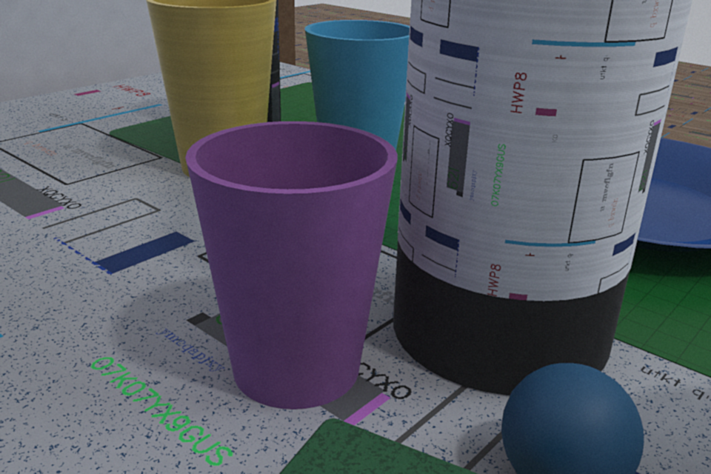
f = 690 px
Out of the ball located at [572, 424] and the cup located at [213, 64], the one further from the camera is the cup.
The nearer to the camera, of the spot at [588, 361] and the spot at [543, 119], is the spot at [543, 119].
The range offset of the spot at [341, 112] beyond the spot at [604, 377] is 8.9 inches.
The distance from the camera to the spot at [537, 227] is 8.6 inches.
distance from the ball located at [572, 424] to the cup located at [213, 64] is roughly 10.9 inches
